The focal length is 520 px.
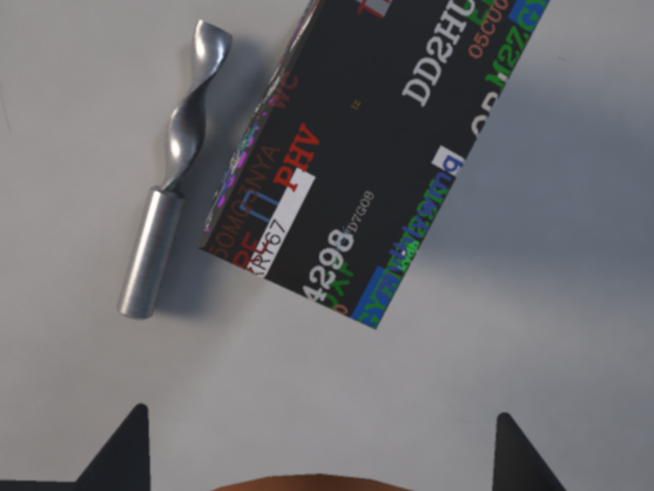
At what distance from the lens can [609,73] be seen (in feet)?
0.595

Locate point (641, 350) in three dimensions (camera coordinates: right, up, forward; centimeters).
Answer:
(12.0, -4.0, 20.4)

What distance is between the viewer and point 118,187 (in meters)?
0.158

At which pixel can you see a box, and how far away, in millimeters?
(373,121), 77 millimeters

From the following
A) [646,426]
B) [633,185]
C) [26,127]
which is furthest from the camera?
[646,426]

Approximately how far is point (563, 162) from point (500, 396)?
3.43 inches

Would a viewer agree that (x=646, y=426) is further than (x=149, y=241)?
Yes

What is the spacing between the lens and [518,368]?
0.195 m

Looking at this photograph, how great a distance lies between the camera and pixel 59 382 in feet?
0.543

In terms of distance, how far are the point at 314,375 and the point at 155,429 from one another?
0.056 meters

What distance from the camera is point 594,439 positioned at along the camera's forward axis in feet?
0.680

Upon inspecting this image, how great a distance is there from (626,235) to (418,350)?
87 mm

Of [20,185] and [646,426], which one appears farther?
[646,426]

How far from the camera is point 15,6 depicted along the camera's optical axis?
0.474ft

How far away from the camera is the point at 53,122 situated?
5.97 inches

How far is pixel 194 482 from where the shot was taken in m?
0.180

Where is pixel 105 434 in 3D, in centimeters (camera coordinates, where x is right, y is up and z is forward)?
(-7.3, -6.2, 17.1)
